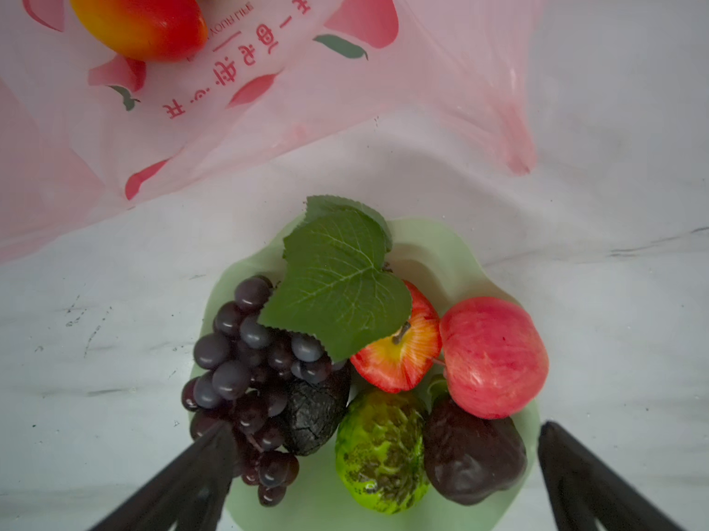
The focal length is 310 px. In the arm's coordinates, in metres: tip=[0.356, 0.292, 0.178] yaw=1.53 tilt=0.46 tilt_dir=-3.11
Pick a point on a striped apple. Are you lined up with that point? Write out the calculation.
Striped apple: pixel (398, 355)
Going straight down, the gripper lands at: (385, 349)
Gap right in the picture: about 0.007 m
Gap up in the picture: about -0.003 m
Picture right, in the arm's axes = (cos(yaw), sin(yaw)) = (cos(1.53), sin(1.53)) = (0.041, 0.999)
Picture up, in the arm's axes = (-sin(yaw), cos(yaw)) = (-0.999, 0.041)
Move = gap right * picture right + gap up * picture up = 0.007 * (0.041, 0.999) + (-0.003) * (-0.999, 0.041) = (0.003, 0.007) m
Target = tip + move = (0.356, 0.292) + (0.003, 0.007) = (0.359, 0.299) m
Length of the move = sqrt(0.003^2 + 0.007^2) = 0.008 m
Lined up (within 0.02 m)? 0.008 < 0.02, so yes
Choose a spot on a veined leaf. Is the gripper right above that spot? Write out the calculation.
Veined leaf: pixel (340, 288)
Going straight down, the gripper lands at: (385, 349)
Gap right in the picture: about -0.023 m
Gap up in the picture: about 0.038 m
Picture right, in the arm's axes = (cos(yaw), sin(yaw)) = (cos(1.53), sin(1.53)) = (0.041, 0.999)
Picture up, in the arm's axes = (-sin(yaw), cos(yaw)) = (-0.999, 0.041)
Move = gap right * picture right + gap up * picture up = -0.023 * (0.041, 0.999) + 0.038 * (-0.999, 0.041) = (-0.039, -0.021) m
Target = tip + move = (0.356, 0.292) + (-0.039, -0.021) = (0.317, 0.271) m
Length of the move = sqrt((-0.039)^2 + (-0.021)^2) = 0.044 m
Lined up (within 0.02 m)? 0.044 >= 0.02, so no
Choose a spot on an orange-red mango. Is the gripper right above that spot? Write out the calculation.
Orange-red mango: pixel (143, 29)
Going straight down, the gripper lands at: (385, 349)
Gap right in the picture: about -0.167 m
Gap up in the picture: about 0.200 m
Picture right, in the arm's axes = (cos(yaw), sin(yaw)) = (cos(1.53), sin(1.53)) = (0.041, 0.999)
Picture up, in the arm's axes = (-sin(yaw), cos(yaw)) = (-0.999, 0.041)
Move = gap right * picture right + gap up * picture up = -0.167 * (0.041, 0.999) + 0.200 * (-0.999, 0.041) = (-0.207, -0.159) m
Target = tip + move = (0.356, 0.292) + (-0.207, -0.159) = (0.149, 0.133) m
Length of the move = sqrt((-0.207)^2 + (-0.159)^2) = 0.261 m
Lined up (within 0.02 m)? 0.261 >= 0.02, so no
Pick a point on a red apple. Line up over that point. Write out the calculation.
Red apple: pixel (493, 357)
Going straight down, the gripper lands at: (385, 349)
Gap right in the picture: about 0.053 m
Gap up in the picture: about 0.007 m (as if seen from straight overhead; perspective puts the point's pixel below the landing spot)
Picture right, in the arm's axes = (cos(yaw), sin(yaw)) = (cos(1.53), sin(1.53)) = (0.041, 0.999)
Picture up, in the arm's axes = (-sin(yaw), cos(yaw)) = (-0.999, 0.041)
Move = gap right * picture right + gap up * picture up = 0.053 * (0.041, 0.999) + 0.007 * (-0.999, 0.041) = (-0.005, 0.053) m
Target = tip + move = (0.356, 0.292) + (-0.005, 0.053) = (0.351, 0.345) m
Length of the move = sqrt((-0.005)^2 + 0.053^2) = 0.053 m
Lined up before the move (within 0.02 m)? 0.053 >= 0.02, so no
